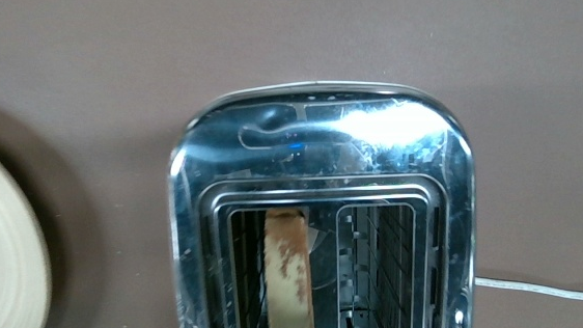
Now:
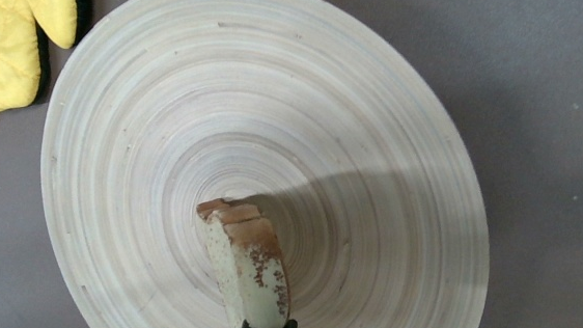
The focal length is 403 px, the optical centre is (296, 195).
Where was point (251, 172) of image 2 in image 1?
out of view
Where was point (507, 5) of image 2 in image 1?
[83, 148]
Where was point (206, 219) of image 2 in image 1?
out of view
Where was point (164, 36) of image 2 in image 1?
out of view
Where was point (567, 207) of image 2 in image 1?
[114, 257]
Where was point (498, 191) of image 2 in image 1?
[81, 245]
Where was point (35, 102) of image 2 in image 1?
out of view
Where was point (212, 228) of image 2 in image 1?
out of view
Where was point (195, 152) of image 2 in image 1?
out of view
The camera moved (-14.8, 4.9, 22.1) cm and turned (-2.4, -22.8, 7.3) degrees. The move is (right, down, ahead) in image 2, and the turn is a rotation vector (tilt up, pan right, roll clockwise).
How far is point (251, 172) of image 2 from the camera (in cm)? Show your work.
Match in image 1: out of view, so can't triangulate
Estimated depth: about 26.0 cm
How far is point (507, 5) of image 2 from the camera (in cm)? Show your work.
Match in image 1: (83, 148)
Lens distortion: small
With the camera's turn undone = (83, 148) rotated by (2.4, 22.8, -7.3) degrees = (255, 152)
Disparity in x = 255 - 507 = -252 px
Pixels from centre = 255 - 296 = -41 px
Depth = (focal length * move right - pixels from centre * move ahead) / disparity = (403 * (-14.8) - (-41) * 22.1) / (-252) = (-5964.4 - (-906.1)) / (-252) = -5058.3 / (-252) = 20.1 cm
